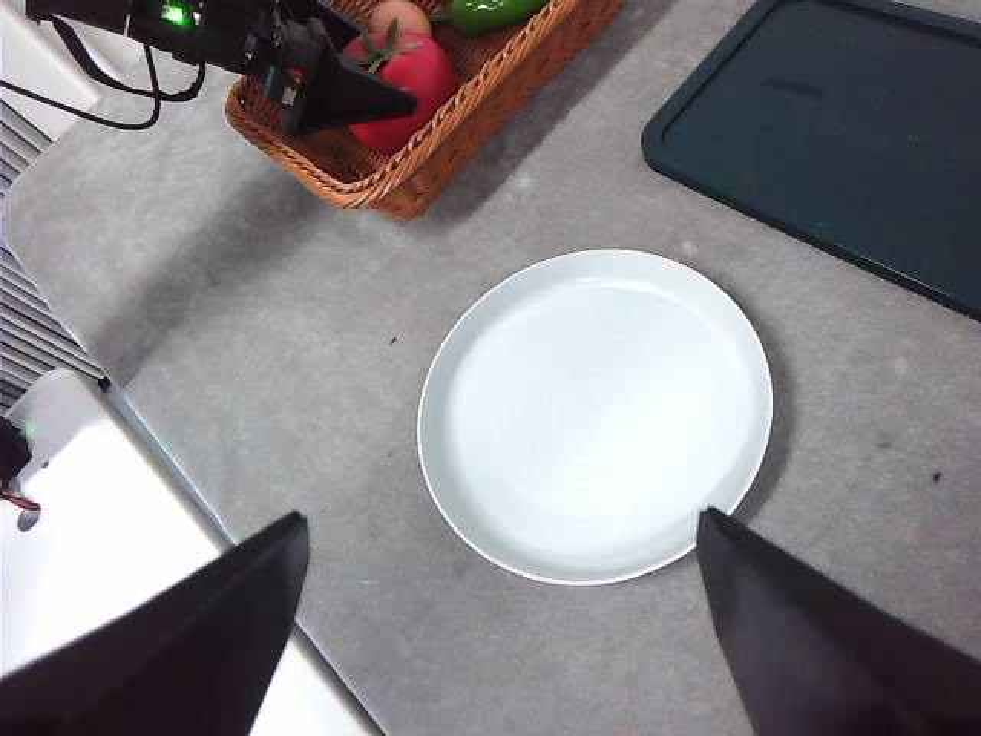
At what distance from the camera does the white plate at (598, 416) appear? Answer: 14.4 inches.
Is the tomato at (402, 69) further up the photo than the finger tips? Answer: Yes.
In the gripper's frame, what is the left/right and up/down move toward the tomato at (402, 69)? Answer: 2.5 inches left, 3.5 inches up.
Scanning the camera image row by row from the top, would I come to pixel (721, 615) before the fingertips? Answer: No.
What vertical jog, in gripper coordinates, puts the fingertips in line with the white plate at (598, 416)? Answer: 3.4 inches down.
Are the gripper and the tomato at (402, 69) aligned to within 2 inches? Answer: No.
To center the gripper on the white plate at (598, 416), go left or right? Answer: Right.
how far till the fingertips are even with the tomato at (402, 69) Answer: 14.6 inches.
